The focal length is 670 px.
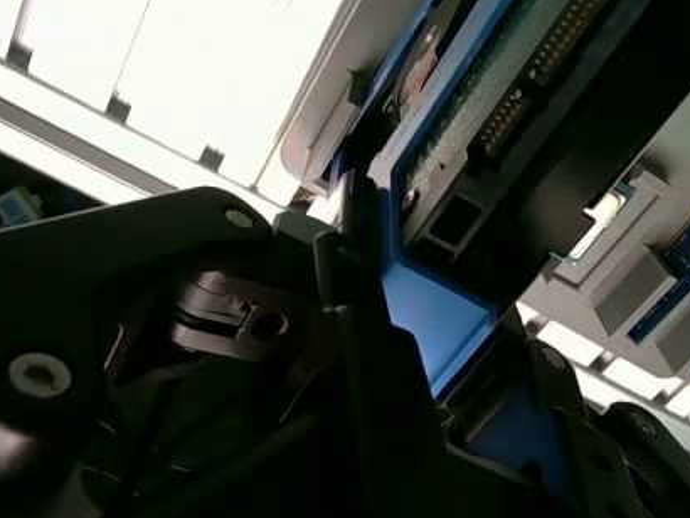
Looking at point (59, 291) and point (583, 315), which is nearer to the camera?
point (59, 291)

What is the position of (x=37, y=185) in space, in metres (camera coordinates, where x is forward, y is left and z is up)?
(1.185, 0.540, 0.128)

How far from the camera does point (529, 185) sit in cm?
11.5

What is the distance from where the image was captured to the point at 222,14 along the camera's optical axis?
0.246 metres

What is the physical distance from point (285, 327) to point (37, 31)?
0.645ft

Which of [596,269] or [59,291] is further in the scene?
[596,269]

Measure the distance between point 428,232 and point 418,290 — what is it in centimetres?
1.1

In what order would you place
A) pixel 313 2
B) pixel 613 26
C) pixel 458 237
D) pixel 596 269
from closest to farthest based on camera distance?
1. pixel 613 26
2. pixel 458 237
3. pixel 313 2
4. pixel 596 269

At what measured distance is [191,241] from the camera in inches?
4.01

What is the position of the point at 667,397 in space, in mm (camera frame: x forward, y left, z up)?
(319, -158, -68)

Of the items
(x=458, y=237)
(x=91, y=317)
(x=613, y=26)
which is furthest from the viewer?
(x=458, y=237)

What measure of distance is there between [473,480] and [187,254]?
5.2cm

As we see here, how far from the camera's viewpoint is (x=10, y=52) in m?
0.256

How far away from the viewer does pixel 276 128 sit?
265 millimetres

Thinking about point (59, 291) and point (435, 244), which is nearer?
point (59, 291)

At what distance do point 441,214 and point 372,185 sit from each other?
3.6 cm

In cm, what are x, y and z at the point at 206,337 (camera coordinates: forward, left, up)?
(10.9, 2.3, -1.3)

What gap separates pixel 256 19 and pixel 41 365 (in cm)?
20.2

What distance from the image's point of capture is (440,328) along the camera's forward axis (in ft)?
0.409

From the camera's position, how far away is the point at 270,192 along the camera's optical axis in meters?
0.277

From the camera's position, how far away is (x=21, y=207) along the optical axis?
119.9 centimetres

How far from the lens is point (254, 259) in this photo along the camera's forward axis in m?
0.112

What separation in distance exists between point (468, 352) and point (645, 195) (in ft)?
0.531
